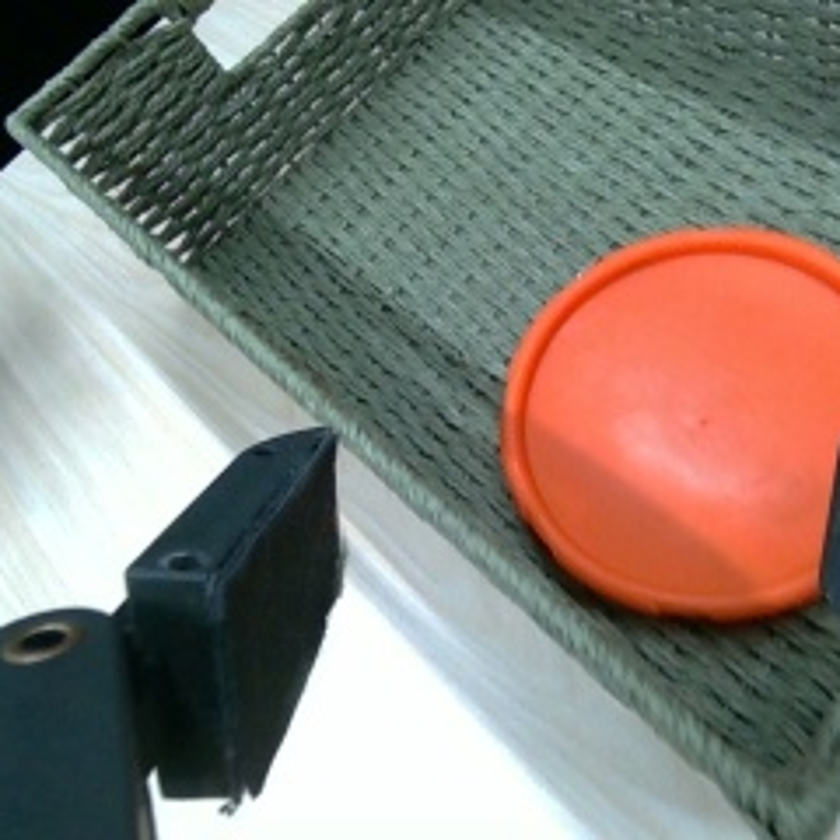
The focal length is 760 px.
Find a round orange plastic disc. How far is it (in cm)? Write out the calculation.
Pixel: (722, 348)
Endpoints: (585, 583), (824, 251)
Span in the image = sqrt((824 - 585)**2 + (583 - 251)**2) = 409 px
True span ~ 14.9 cm
Depth = focal length * true span / span in the image = 760 * 14.9 / 409 = 27.7 cm
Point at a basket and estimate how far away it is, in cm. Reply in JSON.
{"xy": [369, 183], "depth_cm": 40.1}
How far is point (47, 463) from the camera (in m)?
0.400
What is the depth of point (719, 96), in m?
0.354
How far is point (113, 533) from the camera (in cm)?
36.5
